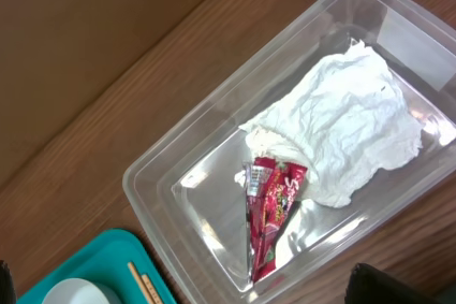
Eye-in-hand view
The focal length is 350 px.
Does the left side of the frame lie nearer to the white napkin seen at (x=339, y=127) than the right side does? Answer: no
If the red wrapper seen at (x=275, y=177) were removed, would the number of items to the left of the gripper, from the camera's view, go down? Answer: no
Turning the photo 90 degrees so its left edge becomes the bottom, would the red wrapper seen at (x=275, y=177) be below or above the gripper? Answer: above
